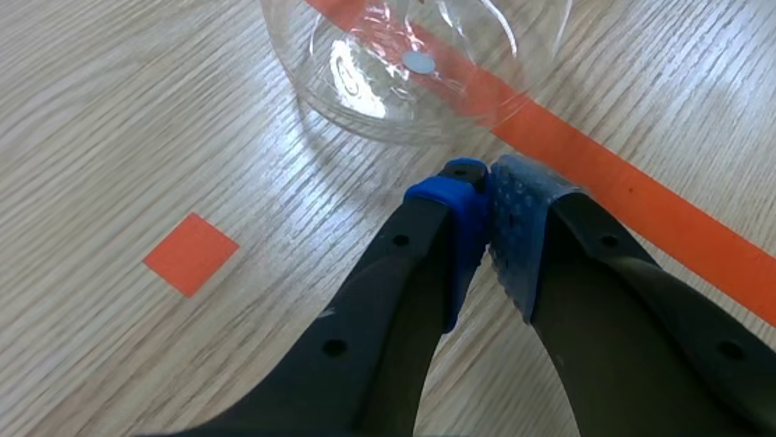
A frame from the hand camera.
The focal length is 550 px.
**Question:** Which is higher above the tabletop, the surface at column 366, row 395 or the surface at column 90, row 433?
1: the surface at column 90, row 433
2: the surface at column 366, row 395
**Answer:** 2

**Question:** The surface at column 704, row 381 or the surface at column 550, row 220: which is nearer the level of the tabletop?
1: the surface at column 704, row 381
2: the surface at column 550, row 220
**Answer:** 2

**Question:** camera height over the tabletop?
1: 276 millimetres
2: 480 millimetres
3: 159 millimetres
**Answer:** 3

